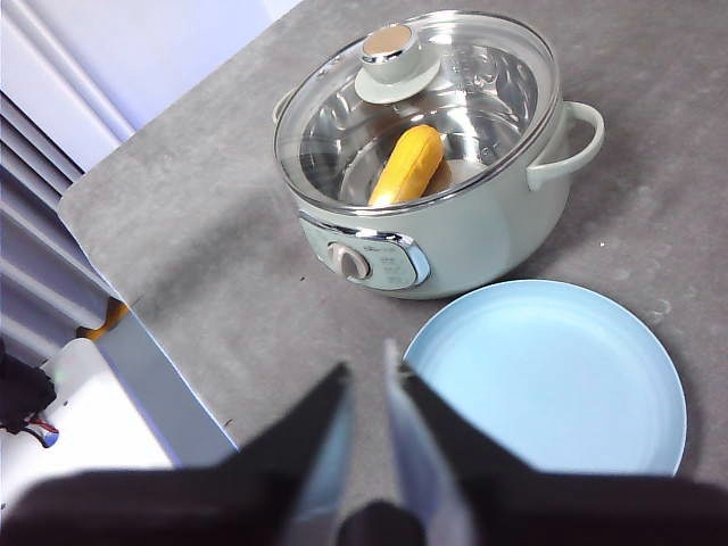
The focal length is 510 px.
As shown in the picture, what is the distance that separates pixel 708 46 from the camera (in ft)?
1.792

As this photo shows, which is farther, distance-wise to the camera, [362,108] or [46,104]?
[46,104]

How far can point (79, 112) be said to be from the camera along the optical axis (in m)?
1.328

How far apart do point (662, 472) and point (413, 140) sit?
0.324 metres

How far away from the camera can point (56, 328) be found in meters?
1.582

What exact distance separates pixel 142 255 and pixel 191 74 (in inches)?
38.55

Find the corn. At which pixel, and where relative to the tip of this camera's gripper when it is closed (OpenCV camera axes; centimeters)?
[407,166], offset (3.1, -12.1, 33.0)

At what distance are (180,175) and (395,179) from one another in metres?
0.396

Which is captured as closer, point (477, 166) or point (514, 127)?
point (514, 127)

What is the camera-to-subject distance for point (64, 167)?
1.374 m

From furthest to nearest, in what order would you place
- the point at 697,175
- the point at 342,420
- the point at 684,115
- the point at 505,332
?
the point at 684,115, the point at 697,175, the point at 505,332, the point at 342,420

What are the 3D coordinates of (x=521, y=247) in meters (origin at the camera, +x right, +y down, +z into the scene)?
(0.121, -0.020, 0.418)

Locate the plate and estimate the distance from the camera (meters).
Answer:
(545,381), 0.390 meters

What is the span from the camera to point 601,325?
1.293 ft

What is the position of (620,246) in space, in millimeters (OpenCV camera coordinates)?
(213, -22, 443)

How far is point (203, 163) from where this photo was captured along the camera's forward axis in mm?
725

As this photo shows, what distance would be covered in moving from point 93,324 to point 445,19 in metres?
1.555

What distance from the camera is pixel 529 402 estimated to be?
0.385 meters

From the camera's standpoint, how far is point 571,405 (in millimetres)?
374
